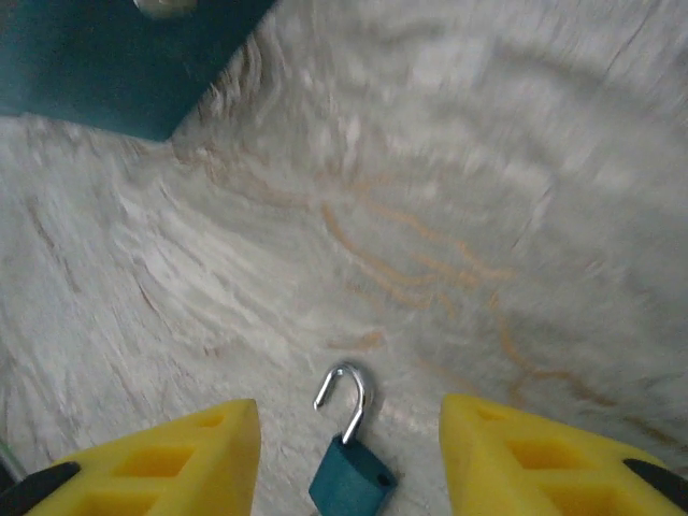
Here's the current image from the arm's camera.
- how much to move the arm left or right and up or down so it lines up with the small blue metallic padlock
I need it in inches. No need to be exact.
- 0 inches right and 2 inches down, then it's aligned.
